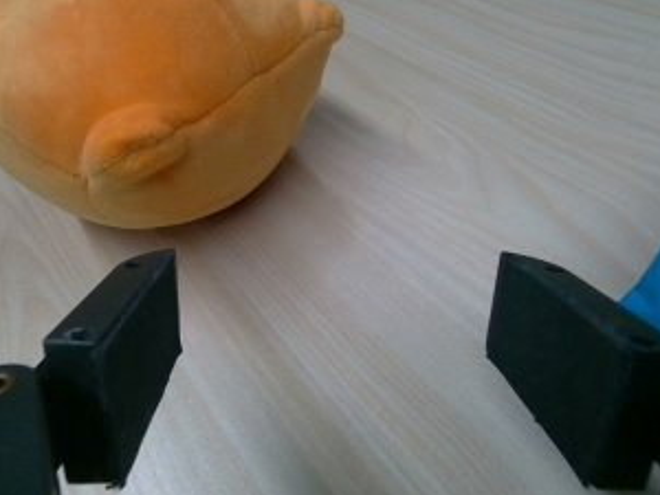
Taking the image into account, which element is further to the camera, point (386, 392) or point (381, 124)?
point (381, 124)

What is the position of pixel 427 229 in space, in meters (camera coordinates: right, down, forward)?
(0.037, -0.007, 0.186)

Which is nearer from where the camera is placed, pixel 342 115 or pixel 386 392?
pixel 386 392

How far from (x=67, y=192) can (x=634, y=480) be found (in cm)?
15.4

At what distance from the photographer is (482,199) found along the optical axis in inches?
7.63

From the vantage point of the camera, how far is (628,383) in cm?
6.7

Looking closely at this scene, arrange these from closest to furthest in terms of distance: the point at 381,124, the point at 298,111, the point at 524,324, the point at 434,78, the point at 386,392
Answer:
the point at 524,324, the point at 386,392, the point at 298,111, the point at 381,124, the point at 434,78

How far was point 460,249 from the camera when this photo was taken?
179mm

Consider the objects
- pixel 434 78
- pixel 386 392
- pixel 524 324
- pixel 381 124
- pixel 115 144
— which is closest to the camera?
pixel 524 324

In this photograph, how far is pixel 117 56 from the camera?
125 mm

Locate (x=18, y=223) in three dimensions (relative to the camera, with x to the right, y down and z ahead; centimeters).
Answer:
(-14.5, -1.1, 21.0)

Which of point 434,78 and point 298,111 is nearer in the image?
point 298,111

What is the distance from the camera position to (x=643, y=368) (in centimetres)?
6.7

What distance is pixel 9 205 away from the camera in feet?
0.717

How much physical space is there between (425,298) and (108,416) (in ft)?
0.399

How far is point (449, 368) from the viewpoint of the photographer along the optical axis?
15.0cm

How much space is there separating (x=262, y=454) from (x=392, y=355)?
50mm

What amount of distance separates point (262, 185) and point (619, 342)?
0.535 feet

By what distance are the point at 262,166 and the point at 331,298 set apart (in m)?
0.054

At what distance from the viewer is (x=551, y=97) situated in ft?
0.755

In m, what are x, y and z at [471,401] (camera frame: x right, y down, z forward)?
(0.041, 0.045, 0.143)

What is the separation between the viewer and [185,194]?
150mm

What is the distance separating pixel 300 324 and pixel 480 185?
0.094m
